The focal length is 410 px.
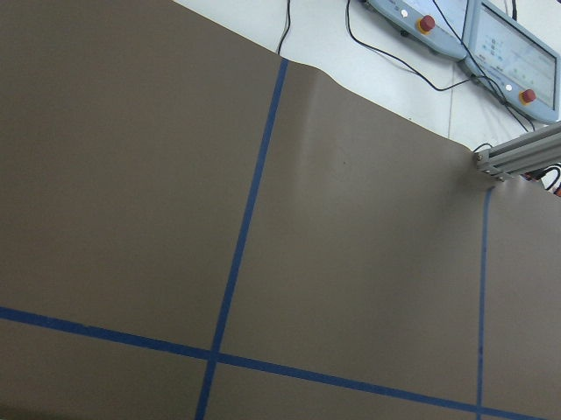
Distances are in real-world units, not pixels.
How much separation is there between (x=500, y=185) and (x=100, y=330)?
65.7 cm

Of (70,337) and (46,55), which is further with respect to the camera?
(46,55)

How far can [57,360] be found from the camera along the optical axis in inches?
15.13

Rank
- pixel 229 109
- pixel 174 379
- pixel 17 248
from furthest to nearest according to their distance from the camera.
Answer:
pixel 229 109 → pixel 174 379 → pixel 17 248

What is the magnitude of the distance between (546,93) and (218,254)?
0.92m

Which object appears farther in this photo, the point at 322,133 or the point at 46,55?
the point at 322,133

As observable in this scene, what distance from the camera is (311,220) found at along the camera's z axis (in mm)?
532

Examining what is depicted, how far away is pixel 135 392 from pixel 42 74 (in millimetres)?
344

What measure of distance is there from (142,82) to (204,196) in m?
0.15

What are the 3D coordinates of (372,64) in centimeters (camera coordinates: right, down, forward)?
(17.5, -28.5, 78.2)

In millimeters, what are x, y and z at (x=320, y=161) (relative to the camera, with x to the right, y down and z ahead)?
(54, -70, 557)

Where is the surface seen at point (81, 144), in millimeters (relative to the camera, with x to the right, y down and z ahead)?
(-212, -72, 433)

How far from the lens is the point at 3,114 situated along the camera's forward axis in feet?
1.34

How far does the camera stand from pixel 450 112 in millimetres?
850

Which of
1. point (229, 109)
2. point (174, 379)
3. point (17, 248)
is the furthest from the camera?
point (229, 109)

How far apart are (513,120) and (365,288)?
2.142ft

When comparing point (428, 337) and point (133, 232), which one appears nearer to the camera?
point (133, 232)

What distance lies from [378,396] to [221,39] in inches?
19.80

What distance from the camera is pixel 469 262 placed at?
0.64 metres

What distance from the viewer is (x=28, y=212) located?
400mm

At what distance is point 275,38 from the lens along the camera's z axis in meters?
0.70

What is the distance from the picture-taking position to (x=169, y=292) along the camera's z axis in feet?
1.44

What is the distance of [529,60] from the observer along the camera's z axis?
96.5 cm
